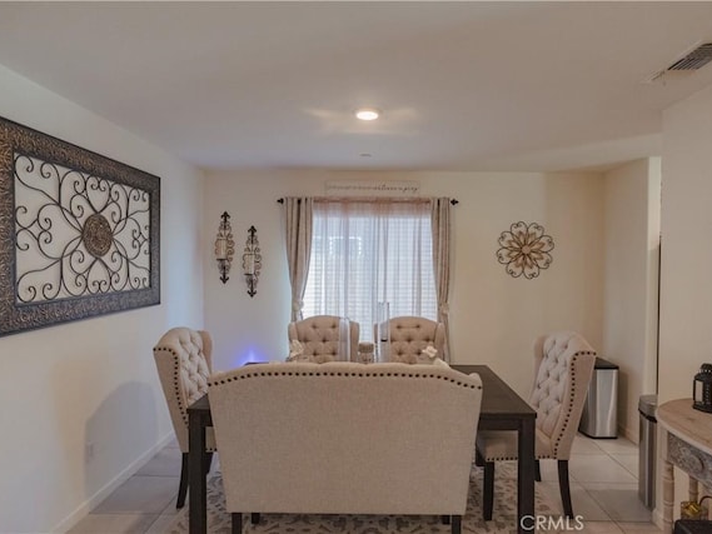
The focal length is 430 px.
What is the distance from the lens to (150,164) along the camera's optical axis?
339 centimetres

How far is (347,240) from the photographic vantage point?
14.2 feet

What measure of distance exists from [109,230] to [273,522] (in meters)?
2.10

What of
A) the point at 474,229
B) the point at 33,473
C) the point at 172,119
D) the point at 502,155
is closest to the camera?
the point at 33,473

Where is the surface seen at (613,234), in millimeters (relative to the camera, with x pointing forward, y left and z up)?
(4098, -2524, 318)

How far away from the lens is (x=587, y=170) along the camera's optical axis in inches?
164

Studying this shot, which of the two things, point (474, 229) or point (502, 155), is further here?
point (474, 229)

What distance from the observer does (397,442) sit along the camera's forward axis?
1878 mm

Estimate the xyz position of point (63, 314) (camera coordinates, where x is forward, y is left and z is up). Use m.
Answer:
(2.42, 1.62, -0.26)

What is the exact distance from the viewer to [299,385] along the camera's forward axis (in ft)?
6.09

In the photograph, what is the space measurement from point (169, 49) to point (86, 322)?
1.72 metres

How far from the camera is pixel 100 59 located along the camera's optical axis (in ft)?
6.48

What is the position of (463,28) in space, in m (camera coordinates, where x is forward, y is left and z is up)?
(1.66, -0.42, 0.94)

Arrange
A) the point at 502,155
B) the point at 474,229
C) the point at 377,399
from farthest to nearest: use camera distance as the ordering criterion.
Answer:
the point at 474,229
the point at 502,155
the point at 377,399

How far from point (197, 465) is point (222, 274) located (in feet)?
8.56

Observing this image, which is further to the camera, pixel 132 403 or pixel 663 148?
pixel 132 403

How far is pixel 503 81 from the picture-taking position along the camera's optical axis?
2143 mm

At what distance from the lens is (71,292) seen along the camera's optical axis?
2.50 m

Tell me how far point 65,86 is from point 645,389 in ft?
15.2

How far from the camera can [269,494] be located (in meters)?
1.98

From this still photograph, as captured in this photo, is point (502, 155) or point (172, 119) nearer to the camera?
point (172, 119)

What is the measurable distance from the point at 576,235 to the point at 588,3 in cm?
324

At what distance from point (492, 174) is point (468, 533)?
3240 mm
